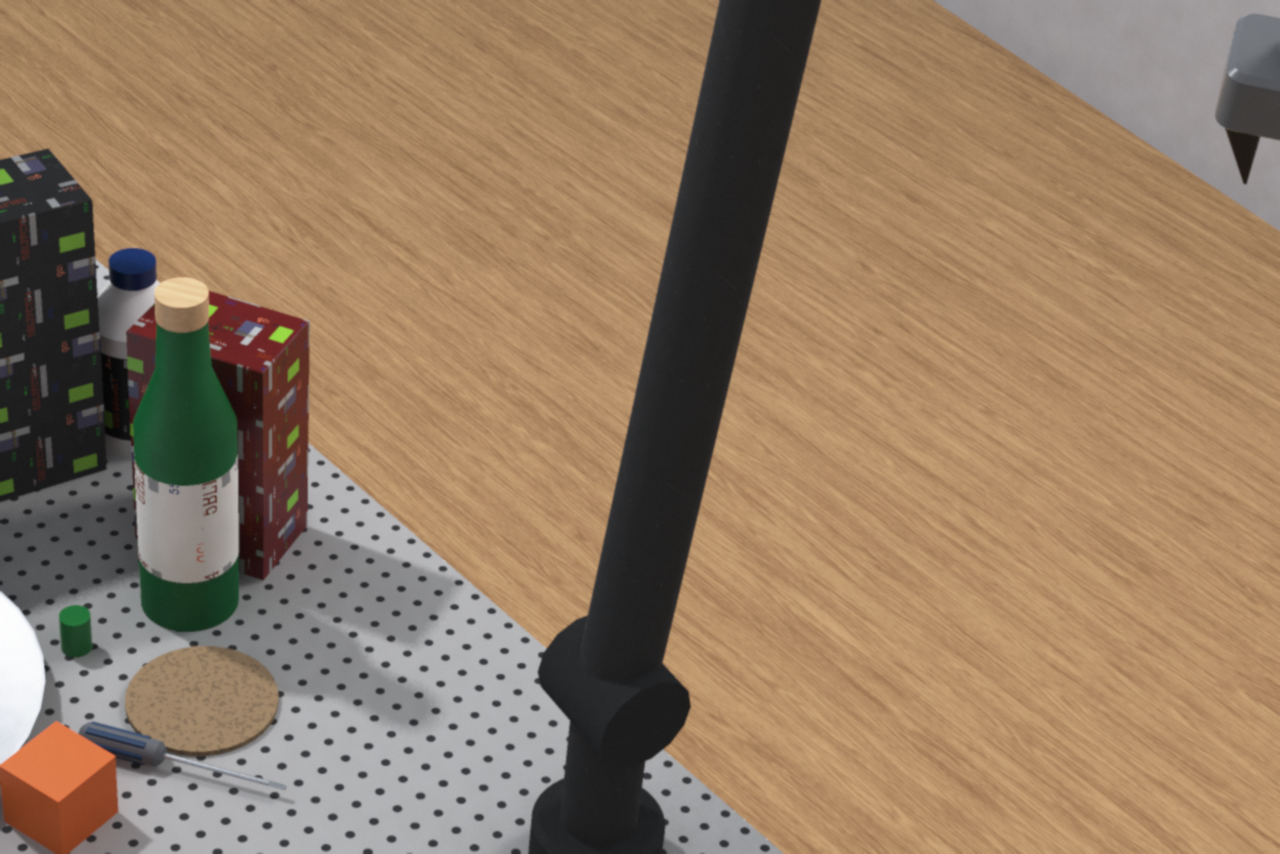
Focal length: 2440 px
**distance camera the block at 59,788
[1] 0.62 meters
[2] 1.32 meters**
[2]

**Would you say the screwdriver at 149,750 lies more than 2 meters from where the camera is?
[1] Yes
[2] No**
[2]

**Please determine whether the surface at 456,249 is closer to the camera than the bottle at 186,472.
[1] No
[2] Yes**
[1]

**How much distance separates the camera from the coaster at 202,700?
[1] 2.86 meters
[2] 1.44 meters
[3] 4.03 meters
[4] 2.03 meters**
[2]

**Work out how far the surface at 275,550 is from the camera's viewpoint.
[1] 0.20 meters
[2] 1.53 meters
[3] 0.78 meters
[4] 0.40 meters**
[2]

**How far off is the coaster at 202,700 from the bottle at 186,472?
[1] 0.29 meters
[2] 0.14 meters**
[2]

